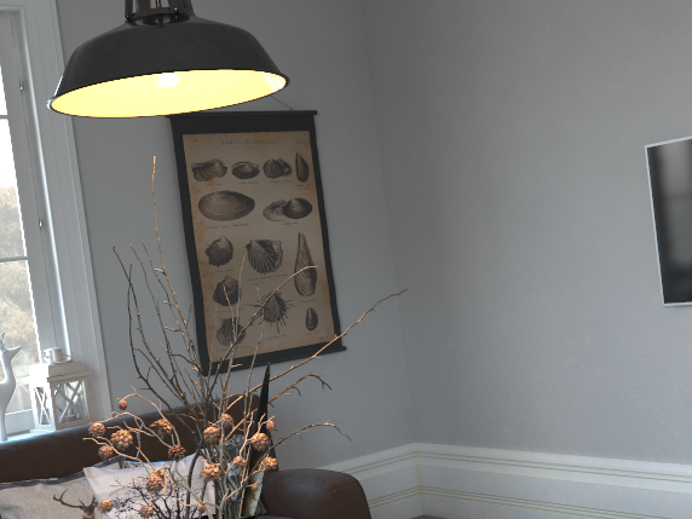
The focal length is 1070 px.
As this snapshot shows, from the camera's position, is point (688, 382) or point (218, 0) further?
point (218, 0)

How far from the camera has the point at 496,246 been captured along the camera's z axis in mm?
4750

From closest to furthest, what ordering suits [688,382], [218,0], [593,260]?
[688,382], [593,260], [218,0]

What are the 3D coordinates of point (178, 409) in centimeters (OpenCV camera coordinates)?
(-62, 55, 393)

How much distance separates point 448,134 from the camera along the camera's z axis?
16.2 feet

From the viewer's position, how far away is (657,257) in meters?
4.04

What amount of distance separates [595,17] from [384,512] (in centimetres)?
246

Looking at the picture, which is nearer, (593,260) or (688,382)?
(688,382)

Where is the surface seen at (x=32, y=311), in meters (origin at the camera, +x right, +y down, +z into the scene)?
(-1.24, 0.21, 4.24)

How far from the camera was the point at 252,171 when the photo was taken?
482cm

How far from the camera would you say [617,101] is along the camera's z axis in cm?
417

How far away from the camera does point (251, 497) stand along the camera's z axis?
7.52ft

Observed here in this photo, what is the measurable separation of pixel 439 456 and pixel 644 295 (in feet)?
4.79

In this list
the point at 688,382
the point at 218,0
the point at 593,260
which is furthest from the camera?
the point at 218,0

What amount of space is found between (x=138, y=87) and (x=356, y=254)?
2803mm

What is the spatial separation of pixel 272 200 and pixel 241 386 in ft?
2.80

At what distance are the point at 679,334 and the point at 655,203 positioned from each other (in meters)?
0.50

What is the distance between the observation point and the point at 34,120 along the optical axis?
169 inches

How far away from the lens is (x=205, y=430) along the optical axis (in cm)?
223

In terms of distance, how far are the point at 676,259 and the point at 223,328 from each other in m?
1.92

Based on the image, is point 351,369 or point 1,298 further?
point 351,369

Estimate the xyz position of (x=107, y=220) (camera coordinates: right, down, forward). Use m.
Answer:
(-0.98, -0.16, 4.42)

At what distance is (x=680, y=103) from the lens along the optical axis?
3949mm
